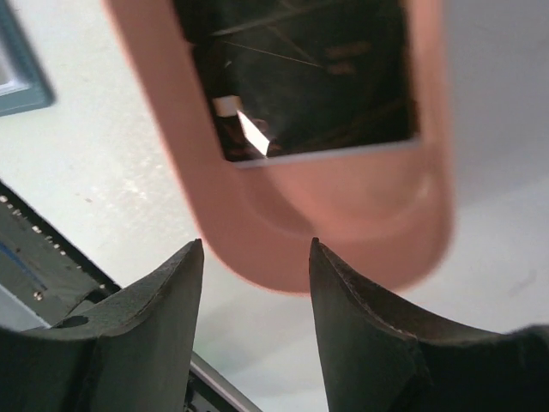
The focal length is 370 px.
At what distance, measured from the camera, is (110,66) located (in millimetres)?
183

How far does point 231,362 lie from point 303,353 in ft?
0.228

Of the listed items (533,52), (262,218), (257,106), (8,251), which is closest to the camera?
(533,52)

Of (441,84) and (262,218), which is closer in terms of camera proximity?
(441,84)

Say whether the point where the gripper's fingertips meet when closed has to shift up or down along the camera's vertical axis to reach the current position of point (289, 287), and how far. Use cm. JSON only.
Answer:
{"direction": "down", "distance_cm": 2.1}

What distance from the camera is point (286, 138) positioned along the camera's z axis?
17.1 cm

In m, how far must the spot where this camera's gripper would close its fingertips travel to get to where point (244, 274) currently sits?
0.025

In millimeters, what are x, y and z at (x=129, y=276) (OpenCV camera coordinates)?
(-111, 54, 276)

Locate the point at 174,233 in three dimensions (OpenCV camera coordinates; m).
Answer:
(-0.064, 0.017, 0.234)

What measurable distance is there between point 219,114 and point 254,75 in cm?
2.6

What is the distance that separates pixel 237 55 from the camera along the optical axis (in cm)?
15.8

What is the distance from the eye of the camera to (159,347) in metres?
0.080

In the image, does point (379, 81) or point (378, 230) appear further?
point (378, 230)

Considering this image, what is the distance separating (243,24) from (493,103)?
102mm

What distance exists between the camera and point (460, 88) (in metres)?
0.141

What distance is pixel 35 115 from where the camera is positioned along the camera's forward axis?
0.218 metres

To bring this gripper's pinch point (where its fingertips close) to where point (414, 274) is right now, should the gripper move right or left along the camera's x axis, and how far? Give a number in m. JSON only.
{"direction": "right", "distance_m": 0.067}

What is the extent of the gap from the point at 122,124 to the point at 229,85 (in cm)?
7.3

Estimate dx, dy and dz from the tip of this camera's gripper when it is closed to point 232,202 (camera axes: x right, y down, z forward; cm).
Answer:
(-1.3, -1.8, 3.2)

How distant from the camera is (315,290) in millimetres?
130

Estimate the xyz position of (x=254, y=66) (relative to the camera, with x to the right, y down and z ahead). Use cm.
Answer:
(-0.9, -6.0, 15.8)

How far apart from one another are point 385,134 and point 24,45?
19.2cm

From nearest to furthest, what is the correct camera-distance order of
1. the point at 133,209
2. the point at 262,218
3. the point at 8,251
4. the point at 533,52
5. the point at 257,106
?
the point at 533,52 < the point at 257,106 < the point at 262,218 < the point at 133,209 < the point at 8,251

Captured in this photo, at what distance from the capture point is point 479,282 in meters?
0.183

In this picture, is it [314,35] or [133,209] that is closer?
[314,35]

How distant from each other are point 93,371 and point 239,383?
0.944 feet

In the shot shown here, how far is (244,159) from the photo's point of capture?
18.3cm
